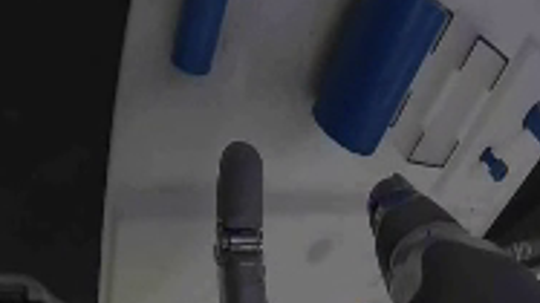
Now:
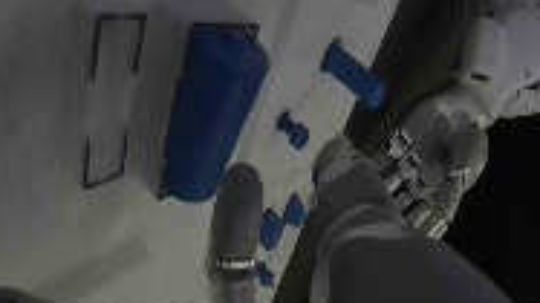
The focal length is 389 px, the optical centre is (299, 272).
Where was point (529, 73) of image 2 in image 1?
out of view
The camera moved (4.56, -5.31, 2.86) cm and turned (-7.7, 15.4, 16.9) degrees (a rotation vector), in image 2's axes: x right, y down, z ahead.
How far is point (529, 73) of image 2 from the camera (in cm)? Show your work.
Same point in image 1: out of view, so can't triangulate
Depth ≈ 35.4 cm
